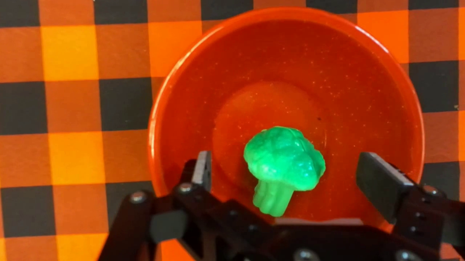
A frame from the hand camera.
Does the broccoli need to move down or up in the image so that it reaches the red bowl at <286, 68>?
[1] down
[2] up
[2] up

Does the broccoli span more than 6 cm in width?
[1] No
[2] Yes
[1] No

